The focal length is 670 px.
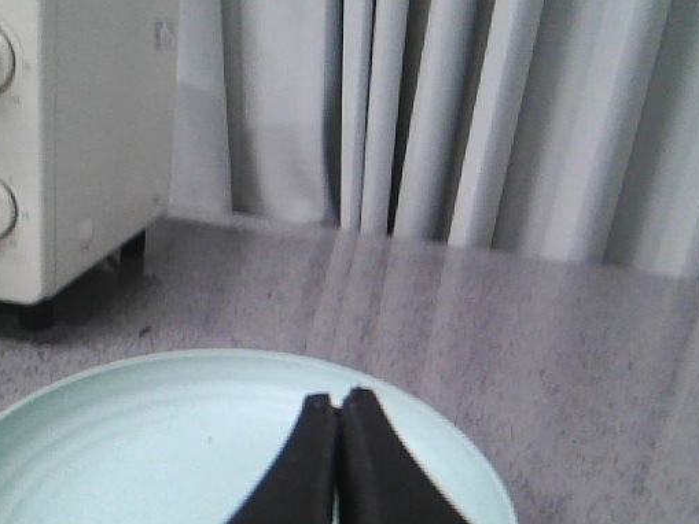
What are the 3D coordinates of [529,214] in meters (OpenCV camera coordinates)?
(0.186, -0.049, 0.697)

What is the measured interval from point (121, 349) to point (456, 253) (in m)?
0.364

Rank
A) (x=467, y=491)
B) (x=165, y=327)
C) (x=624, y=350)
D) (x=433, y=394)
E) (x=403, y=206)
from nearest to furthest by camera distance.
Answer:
(x=467, y=491)
(x=433, y=394)
(x=165, y=327)
(x=624, y=350)
(x=403, y=206)

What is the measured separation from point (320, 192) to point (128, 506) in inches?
18.92

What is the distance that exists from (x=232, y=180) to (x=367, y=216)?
148 mm

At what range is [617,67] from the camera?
2.089 ft

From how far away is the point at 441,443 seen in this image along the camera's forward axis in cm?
29.0

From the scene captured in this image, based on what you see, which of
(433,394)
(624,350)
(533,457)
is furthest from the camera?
(624,350)

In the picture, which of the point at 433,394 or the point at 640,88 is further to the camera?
the point at 640,88

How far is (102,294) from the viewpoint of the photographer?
44.8cm

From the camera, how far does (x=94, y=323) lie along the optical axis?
15.91 inches

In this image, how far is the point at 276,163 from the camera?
0.700 meters

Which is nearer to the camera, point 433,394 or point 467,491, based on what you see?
point 467,491

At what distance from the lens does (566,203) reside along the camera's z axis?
0.681 m

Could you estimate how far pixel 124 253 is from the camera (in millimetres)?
514

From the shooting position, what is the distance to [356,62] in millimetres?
641

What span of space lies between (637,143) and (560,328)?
0.273m

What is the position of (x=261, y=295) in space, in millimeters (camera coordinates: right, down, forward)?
(-63, 24, 484)

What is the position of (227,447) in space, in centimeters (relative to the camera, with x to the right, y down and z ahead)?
(-5.3, 8.1, 29.6)

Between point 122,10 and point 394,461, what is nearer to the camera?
point 394,461

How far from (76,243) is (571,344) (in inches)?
13.06

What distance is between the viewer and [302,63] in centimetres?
66.8

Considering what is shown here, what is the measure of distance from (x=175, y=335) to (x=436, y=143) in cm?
35.6
